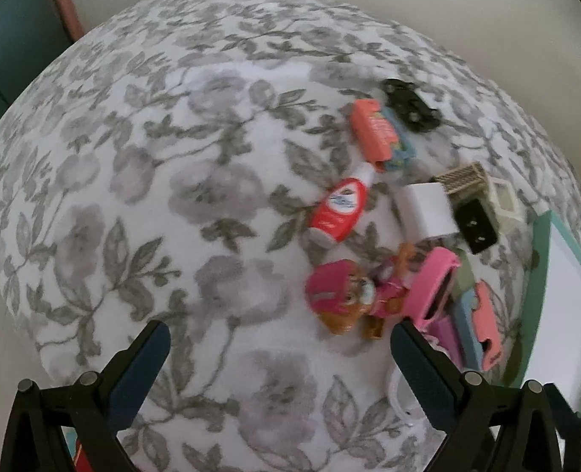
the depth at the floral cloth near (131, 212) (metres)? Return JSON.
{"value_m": 0.181}

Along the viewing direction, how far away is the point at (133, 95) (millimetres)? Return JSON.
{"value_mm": 225}

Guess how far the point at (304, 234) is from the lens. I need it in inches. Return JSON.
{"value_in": 7.3}

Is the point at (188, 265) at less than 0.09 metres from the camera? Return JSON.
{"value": false}

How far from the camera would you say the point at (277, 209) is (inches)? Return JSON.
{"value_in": 7.5}

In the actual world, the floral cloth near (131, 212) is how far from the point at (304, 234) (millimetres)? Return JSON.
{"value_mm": 138}

